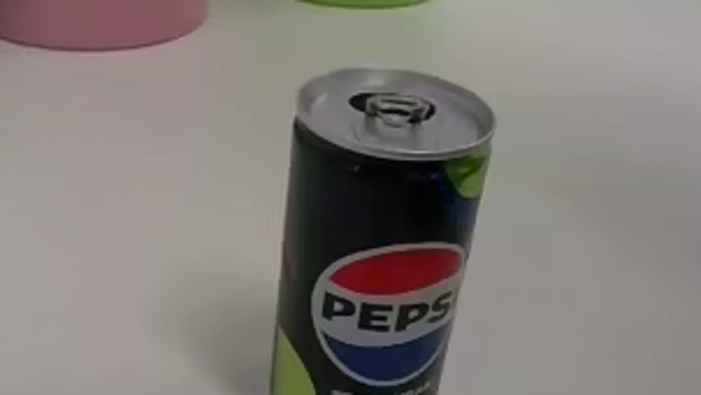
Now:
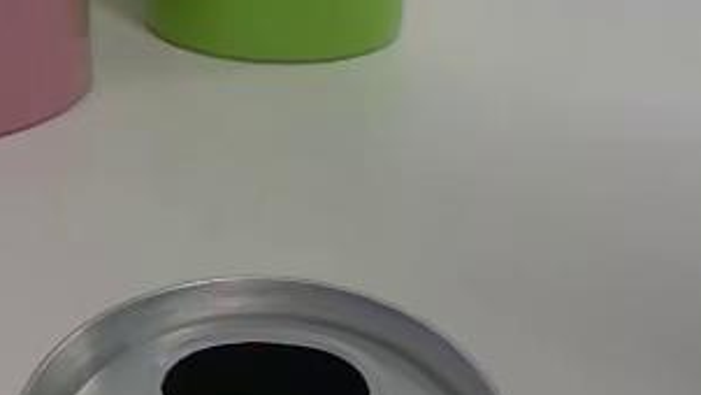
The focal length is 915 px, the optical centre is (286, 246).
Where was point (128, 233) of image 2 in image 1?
[249, 112]
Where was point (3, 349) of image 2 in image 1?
[176, 171]
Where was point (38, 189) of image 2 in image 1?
[180, 82]
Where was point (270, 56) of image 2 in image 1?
[342, 1]
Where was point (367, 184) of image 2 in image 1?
hidden
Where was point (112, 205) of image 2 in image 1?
[234, 95]
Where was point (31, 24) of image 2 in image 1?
out of view
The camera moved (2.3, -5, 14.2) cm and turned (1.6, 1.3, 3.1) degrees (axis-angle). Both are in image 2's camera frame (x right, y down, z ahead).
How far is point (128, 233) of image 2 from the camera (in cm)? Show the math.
Same point in image 1: (249, 112)
Lens distortion: small
With the camera's turn undone = (249, 112) rotated by (-1.6, -1.3, -3.1) degrees = (222, 141)
Disparity in x = 222 - 128 = 94 px
Pixels from centre = 222 - 286 = -64 px
Depth = (focal length * move right - pixels from centre * move ahead) / disparity = (915 * 2.3 - (-64) * 14.2) / 94 = (2104.5 - (-908.8)) / 94 = 3013.3 / 94 = 32.1 cm
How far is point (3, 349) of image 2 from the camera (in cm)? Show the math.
Same point in image 1: (176, 171)
Lens distortion: small
With the camera's turn undone = (176, 171) rotated by (-1.6, -1.3, -3.1) degrees = (152, 203)
Disparity in x = 152 - 3 = 149 px
Pixels from centre = 152 - 286 = -134 px
Depth = (focal length * move right - pixels from centre * move ahead) / disparity = (915 * 2.3 - (-134) * 14.2) / 149 = (2104.5 - (-1902.8)) / 149 = 4007.3 / 149 = 26.9 cm
